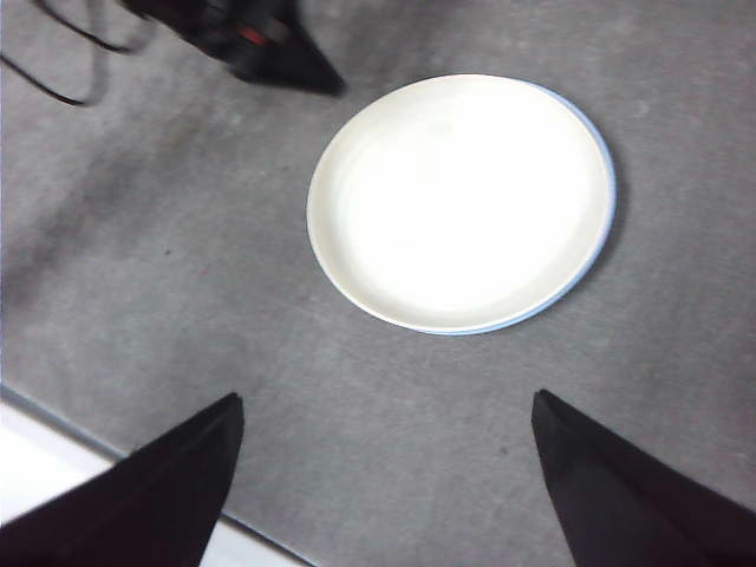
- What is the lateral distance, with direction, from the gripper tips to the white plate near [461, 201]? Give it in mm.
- right by 54 millimeters
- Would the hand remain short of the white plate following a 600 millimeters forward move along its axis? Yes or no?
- no
